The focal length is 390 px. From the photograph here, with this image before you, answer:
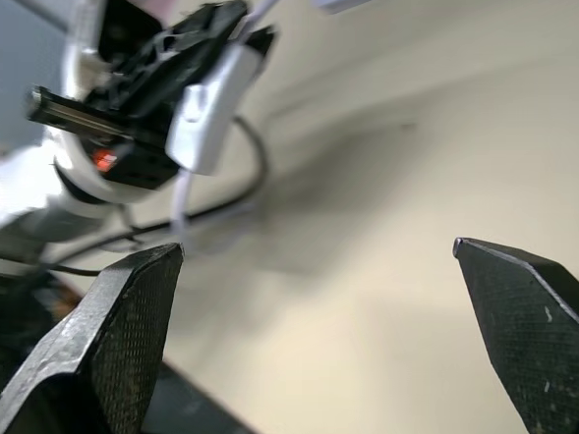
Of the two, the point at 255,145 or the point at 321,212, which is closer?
the point at 321,212

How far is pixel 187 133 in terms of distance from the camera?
156 mm

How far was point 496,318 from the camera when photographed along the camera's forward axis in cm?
8.4

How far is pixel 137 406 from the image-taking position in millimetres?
70

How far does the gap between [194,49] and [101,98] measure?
0.206 ft

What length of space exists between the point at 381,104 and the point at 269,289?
4.74 inches

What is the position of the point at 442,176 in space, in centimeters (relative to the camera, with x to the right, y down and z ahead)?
(6.8, -1.8, 17.2)

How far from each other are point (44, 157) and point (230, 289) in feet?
0.423

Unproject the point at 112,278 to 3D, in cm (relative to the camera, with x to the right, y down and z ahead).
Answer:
(-3.4, 1.2, 7.2)

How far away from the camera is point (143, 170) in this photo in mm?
182

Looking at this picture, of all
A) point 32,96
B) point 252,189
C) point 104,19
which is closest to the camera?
point 32,96

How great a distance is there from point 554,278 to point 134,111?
16.0 centimetres

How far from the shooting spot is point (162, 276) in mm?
86

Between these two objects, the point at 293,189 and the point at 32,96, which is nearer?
the point at 32,96

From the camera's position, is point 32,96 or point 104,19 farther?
point 104,19

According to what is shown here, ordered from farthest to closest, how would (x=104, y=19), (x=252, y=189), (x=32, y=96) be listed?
1. (x=252, y=189)
2. (x=104, y=19)
3. (x=32, y=96)

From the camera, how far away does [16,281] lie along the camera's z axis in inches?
9.72

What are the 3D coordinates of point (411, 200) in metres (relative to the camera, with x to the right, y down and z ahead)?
(0.055, -0.007, 0.178)

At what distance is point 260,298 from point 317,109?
0.126 m

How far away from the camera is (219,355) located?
0.228 m

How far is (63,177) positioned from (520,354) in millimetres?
208

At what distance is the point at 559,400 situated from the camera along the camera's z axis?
6.5 cm

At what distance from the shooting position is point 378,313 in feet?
0.527
